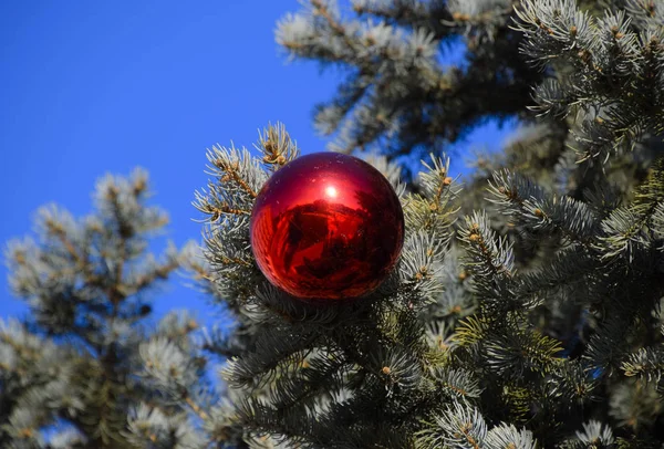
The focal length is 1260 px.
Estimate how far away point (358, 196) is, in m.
1.154
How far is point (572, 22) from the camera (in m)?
1.222
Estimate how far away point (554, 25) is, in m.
1.220
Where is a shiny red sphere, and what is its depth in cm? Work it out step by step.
Pixel: (327, 227)
Edge pixels: (251, 237), (403, 217)
Size in the image = √((403 - 251)² + (237 - 217)²) = 153 px
Physical size ≈ 14.0 cm
Distance = focal length · physical size / size in the image = 1260 · 14.0 / 153 = 115.3 cm
